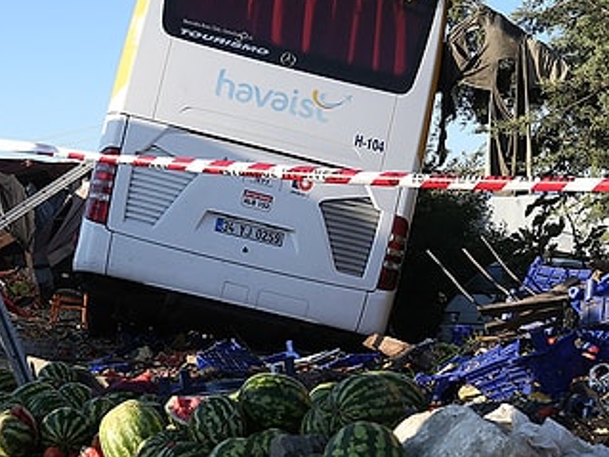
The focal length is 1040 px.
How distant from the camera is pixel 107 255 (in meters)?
10.0

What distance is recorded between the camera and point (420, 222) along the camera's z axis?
13775 mm

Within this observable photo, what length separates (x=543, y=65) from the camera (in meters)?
17.0

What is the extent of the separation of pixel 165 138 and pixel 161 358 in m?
2.15

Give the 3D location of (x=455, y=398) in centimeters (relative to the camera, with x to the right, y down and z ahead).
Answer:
(100, 113, 694)

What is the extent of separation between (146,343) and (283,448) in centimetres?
685

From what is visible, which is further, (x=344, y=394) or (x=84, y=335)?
(x=84, y=335)

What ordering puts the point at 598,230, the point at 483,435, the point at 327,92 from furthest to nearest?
the point at 598,230 > the point at 327,92 > the point at 483,435

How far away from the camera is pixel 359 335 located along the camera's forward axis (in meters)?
10.4

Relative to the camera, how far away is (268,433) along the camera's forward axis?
5296mm

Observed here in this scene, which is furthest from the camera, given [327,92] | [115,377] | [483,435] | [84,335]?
[84,335]

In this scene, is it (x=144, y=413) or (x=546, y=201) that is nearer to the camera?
(x=144, y=413)

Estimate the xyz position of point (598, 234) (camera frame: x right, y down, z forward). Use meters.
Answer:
(4.45, 0.09, 16.02)

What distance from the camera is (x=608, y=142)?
53.2ft

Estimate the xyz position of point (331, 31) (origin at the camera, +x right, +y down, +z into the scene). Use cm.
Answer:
(26, -191, 1025)

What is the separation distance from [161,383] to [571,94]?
11220 millimetres

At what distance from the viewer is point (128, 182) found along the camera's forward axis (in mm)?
10011

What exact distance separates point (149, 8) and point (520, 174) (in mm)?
9089

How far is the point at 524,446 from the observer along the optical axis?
4513 mm

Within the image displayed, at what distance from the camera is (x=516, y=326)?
8934 mm

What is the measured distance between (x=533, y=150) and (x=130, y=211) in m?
9.12

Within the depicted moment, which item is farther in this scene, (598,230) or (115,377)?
(598,230)

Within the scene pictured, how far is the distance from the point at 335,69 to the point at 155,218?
2261 mm
